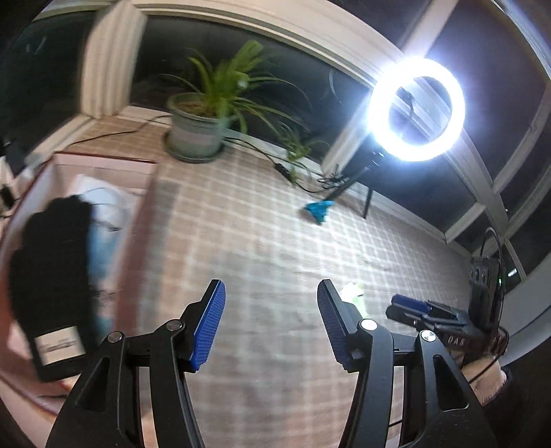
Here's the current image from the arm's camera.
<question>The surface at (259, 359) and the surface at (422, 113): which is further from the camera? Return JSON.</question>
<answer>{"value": "surface at (422, 113)"}</answer>
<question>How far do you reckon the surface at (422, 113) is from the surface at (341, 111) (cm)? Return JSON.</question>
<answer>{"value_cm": 23.8}</answer>
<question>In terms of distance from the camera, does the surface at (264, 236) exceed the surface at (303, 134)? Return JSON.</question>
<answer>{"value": false}</answer>
